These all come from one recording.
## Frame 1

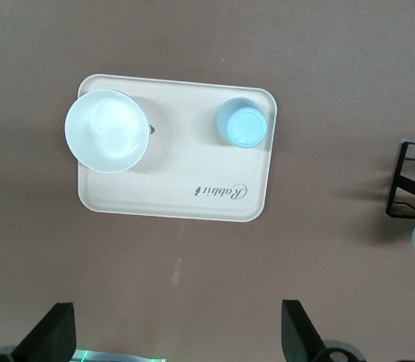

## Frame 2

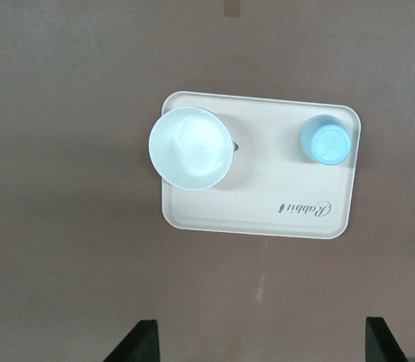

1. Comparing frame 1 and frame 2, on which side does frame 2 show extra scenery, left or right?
Left.
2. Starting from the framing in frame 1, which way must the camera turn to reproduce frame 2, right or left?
Left.
